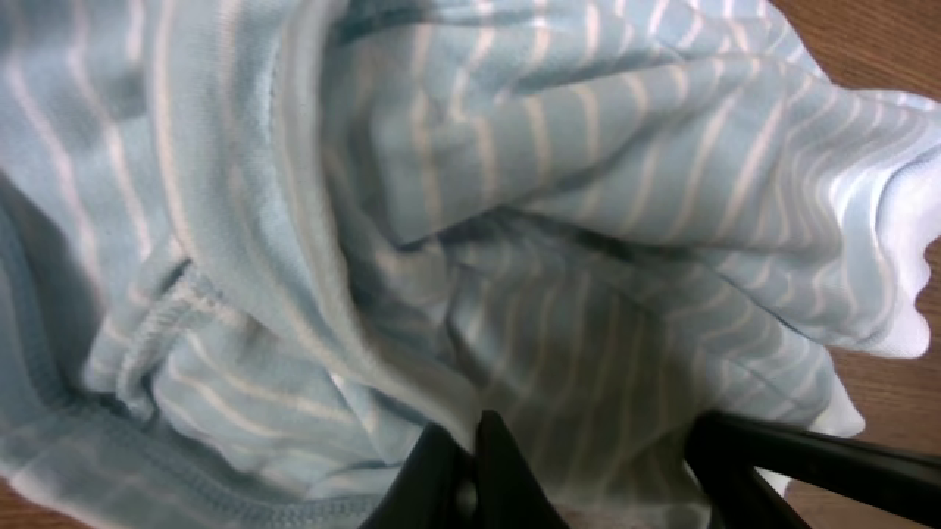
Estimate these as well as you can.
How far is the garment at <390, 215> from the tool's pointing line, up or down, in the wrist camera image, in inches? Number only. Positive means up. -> +1.6
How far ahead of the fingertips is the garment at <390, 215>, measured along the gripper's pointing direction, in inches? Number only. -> 0.5
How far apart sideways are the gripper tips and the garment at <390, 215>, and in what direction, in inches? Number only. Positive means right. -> -0.6
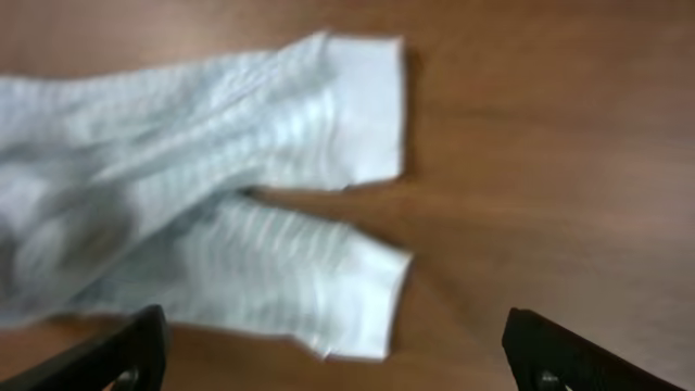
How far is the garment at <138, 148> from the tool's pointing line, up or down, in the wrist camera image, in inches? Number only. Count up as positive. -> +0.3
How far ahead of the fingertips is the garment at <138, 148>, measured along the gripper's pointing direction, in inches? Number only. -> 5.3
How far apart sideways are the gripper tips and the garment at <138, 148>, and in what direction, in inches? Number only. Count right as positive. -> -5.0
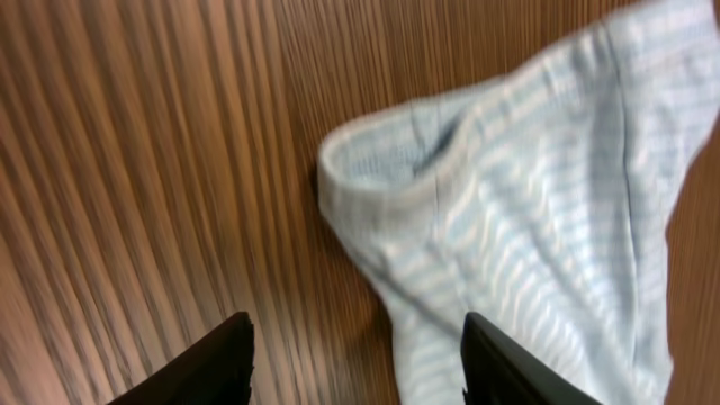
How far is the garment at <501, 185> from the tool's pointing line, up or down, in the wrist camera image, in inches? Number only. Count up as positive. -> +0.4
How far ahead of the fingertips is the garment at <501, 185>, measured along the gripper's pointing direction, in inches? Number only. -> 3.0
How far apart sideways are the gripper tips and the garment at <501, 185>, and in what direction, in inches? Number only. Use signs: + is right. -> +2.4
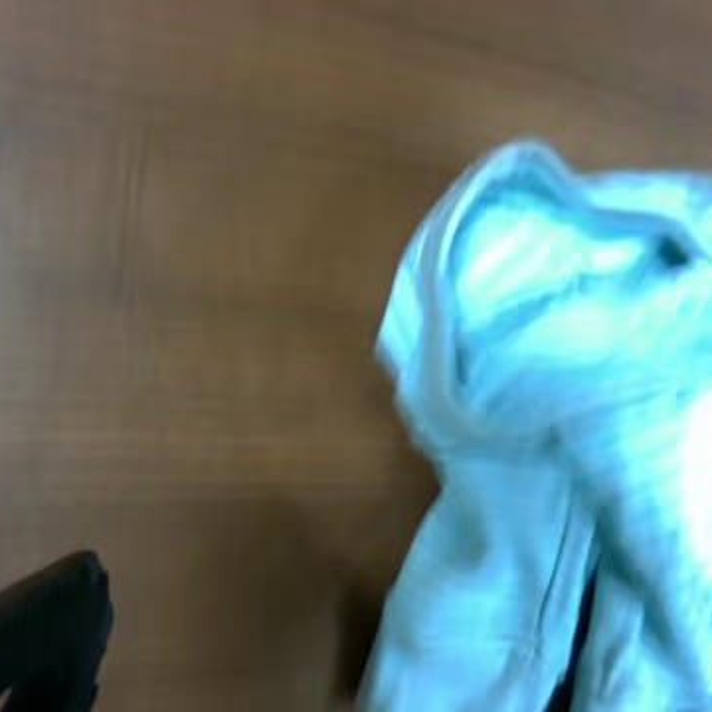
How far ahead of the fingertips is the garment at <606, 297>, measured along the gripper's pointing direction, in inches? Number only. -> 6.4
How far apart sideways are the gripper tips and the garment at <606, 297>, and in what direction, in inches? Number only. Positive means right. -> +2.8
